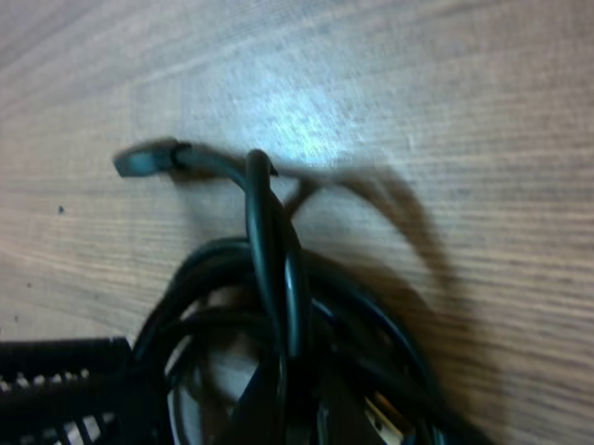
**Question:** Roughly how far is the surface at (30, 188) from the surface at (234, 122) in the actual scene?
[A] 93 millimeters
[B] 48 millimeters
[C] 180 millimeters
**Answer:** C

**Question:** Let me know whether the surface at (280, 68) is farther from the camera than 200 millimeters.
[A] Yes
[B] No
**Answer:** B

**Question:** Order the surface at (147, 229) and the surface at (447, 336) by distance to the camera: which is closest?
[A] the surface at (147, 229)
[B] the surface at (447, 336)
**Answer:** B

**Question:** From this vantage point, how far off is the surface at (234, 122)?
[A] 149 millimeters
[B] 82 millimeters
**Answer:** A

**Question:** So how far away from us is the surface at (119, 198) in this picture?
[A] 92 millimeters
[B] 195 millimeters
[C] 415 millimeters
**Answer:** B

**Question:** Measure how far the surface at (280, 68) and the surface at (147, 229) are from each other.
[A] 95 millimeters
[B] 47 millimeters
**Answer:** A

